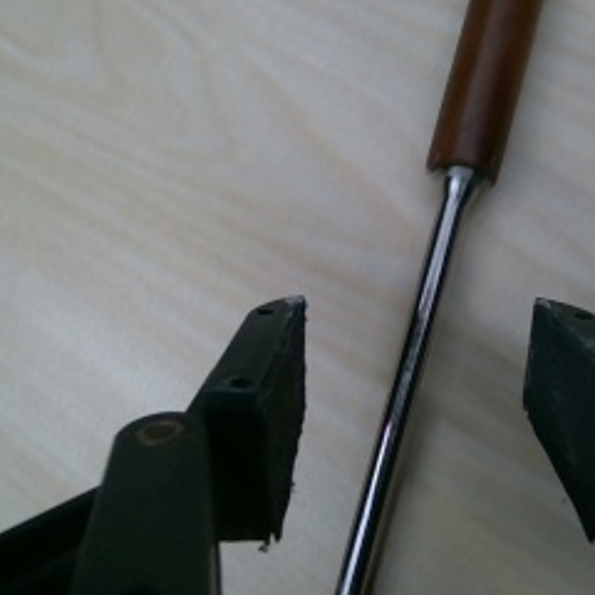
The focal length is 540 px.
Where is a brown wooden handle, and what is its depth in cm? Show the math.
Pixel: (472, 130)
Edges: (448, 75), (516, 91)
Size in the image = sqrt((516 - 448)**2 + (91 - 75)**2) = 70 px
Actual size ~ 1.7 cm
Depth = focal length * actual size / size in the image = 540 * 1.7 / 70 = 13.1 cm
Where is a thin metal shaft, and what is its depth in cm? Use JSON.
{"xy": [462, 179], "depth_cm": 13.0}
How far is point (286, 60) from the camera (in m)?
0.149
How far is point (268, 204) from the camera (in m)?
0.146
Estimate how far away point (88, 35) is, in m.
0.161
